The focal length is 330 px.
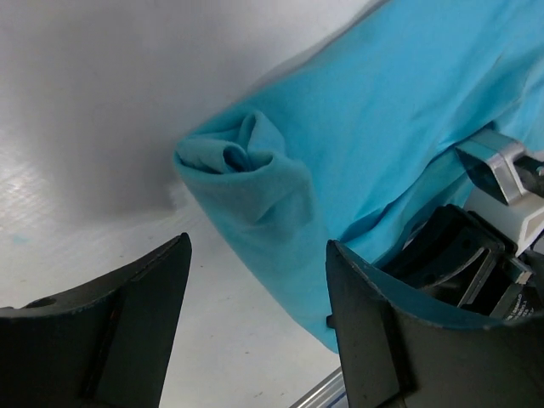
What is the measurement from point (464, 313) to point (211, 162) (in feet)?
0.32

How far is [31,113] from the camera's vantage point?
0.11 m

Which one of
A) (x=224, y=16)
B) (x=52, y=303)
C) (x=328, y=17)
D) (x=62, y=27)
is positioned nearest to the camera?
(x=52, y=303)

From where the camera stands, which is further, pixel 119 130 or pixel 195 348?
pixel 195 348

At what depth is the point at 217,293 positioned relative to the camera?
21.3 cm

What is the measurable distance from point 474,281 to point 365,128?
0.12m

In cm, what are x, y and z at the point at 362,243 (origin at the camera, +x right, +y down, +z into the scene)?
(6.3, 2.6, 23.0)

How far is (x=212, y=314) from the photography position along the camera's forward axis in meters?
0.22

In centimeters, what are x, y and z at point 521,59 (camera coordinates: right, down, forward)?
(16.9, -9.9, 22.2)

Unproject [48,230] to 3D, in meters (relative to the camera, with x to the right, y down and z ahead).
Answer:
(-0.092, 0.010, 0.137)

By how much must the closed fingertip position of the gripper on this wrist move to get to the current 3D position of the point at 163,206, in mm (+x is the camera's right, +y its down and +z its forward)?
(-45, -17, 9)

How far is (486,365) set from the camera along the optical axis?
4.5 cm

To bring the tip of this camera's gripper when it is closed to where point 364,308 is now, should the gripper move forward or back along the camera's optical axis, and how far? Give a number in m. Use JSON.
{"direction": "back", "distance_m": 0.059}

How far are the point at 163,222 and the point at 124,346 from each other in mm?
84

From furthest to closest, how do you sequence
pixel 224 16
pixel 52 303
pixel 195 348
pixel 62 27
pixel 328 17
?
pixel 195 348
pixel 328 17
pixel 224 16
pixel 62 27
pixel 52 303

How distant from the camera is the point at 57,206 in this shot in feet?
0.44

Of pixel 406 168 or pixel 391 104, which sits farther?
pixel 406 168

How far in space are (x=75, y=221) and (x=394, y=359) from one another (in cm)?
13.3

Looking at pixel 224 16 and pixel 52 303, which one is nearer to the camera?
pixel 52 303

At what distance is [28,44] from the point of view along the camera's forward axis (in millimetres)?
102

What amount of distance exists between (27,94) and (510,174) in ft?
0.83

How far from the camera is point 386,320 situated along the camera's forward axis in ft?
0.24

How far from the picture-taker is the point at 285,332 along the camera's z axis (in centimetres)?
28.5

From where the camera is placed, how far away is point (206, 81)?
0.447ft

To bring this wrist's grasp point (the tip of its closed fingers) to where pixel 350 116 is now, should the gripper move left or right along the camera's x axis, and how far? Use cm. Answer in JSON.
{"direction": "right", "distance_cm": 4.9}

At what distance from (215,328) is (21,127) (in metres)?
0.17

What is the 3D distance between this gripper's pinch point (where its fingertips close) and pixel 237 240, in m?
0.02
